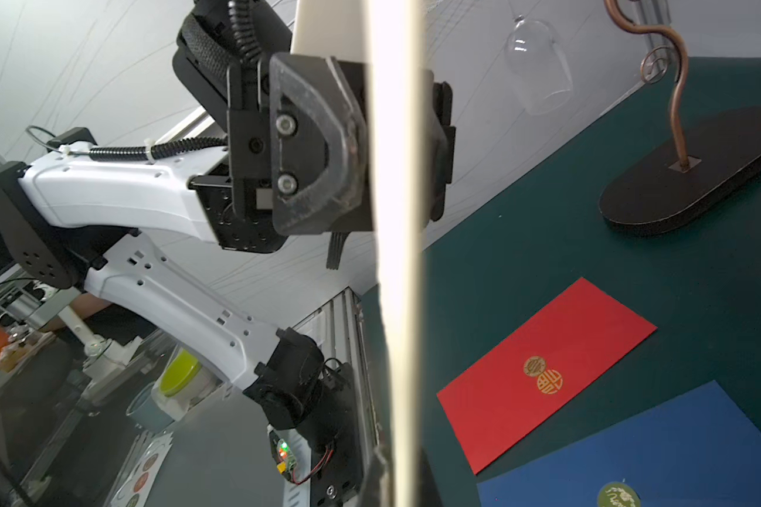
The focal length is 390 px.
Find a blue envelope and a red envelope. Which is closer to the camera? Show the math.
Blue envelope: pixel (671, 503), depth ≈ 28.2 cm
Red envelope: pixel (510, 391), depth ≈ 42.0 cm
Compare the depths: 28.2 < 42.0
Answer: blue envelope
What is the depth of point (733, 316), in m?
0.349
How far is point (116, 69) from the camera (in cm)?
59.2
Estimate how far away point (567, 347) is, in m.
0.421
